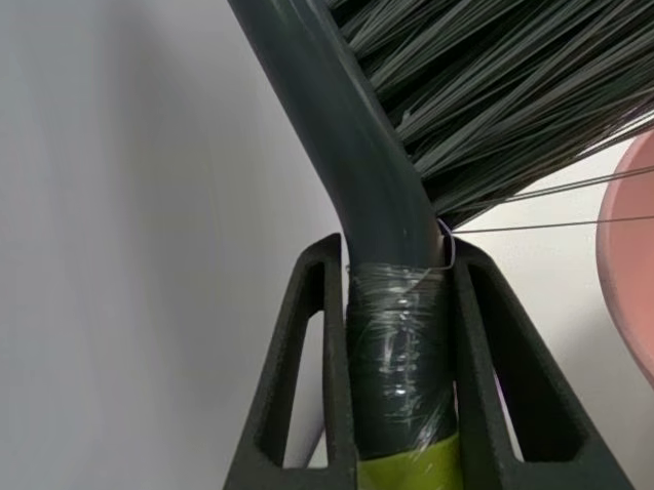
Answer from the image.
I'm wondering how far the point at [450, 357] is from the point at [121, 457].
Options: 4.3 inches | 1.6 inches | 2.6 inches | 7.0 inches
Answer: 4.3 inches
Which is the far one, the point at [364, 78] or the point at [636, 475]?
Options: the point at [364, 78] | the point at [636, 475]
Answer: the point at [636, 475]
Guess how far the point at [115, 408] is from the lens.
Options: 11.3 inches | 6.9 inches
Answer: 6.9 inches
how far behind the point at [450, 357], depth-wise, is the point at [121, 457]?
Options: 1.1 inches | 2.7 inches | 1.7 inches
Answer: 2.7 inches
Is distance camera to the point at [179, 449] smaller than 10 inches?
Options: Yes | No
Answer: Yes
Give the depth of the point at [109, 398] relative to the camera.
Options: 1.4 inches | 2.4 inches | 4.0 inches | 6.8 inches
Answer: 6.8 inches
How much distance lies between the point at [109, 398] and the point at [364, 78], point to point?
Options: 4.4 inches | 10.6 inches | 6.8 inches | 16.3 inches
Answer: 4.4 inches
